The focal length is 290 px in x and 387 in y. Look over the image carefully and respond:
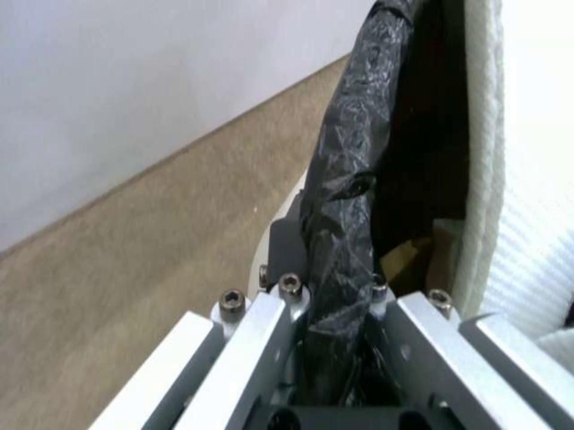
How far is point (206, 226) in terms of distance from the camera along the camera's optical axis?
18.58 inches

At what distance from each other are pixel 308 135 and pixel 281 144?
67 mm

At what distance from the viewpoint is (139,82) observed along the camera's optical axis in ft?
1.23

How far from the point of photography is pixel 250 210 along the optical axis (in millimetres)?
505

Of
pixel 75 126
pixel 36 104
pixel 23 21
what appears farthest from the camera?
pixel 75 126

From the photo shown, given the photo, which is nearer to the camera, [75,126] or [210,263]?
[75,126]

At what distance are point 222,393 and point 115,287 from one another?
40.4 centimetres

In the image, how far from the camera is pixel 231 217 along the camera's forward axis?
490 millimetres

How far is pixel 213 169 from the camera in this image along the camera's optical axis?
517 millimetres

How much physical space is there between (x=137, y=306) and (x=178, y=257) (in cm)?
7.4

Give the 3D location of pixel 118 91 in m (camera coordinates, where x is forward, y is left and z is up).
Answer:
(0.363, 0.206, 0.114)

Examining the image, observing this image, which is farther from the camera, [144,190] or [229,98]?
[229,98]

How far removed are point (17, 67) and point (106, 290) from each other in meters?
0.22

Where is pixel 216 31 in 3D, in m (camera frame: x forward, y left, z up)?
(0.417, 0.097, 0.194)

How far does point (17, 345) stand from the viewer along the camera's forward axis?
1.237ft

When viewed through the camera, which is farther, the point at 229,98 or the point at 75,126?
the point at 229,98

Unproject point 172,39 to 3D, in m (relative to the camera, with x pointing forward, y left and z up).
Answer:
(0.373, 0.143, 0.166)

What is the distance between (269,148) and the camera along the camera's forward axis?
1.878ft

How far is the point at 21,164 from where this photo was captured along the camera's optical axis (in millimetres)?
333

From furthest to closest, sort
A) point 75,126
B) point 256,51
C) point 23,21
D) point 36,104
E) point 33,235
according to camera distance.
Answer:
1. point 256,51
2. point 33,235
3. point 75,126
4. point 36,104
5. point 23,21

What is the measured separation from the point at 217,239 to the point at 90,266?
6.85 inches

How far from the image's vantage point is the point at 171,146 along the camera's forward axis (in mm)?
496

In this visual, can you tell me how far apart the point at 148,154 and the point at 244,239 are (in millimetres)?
184
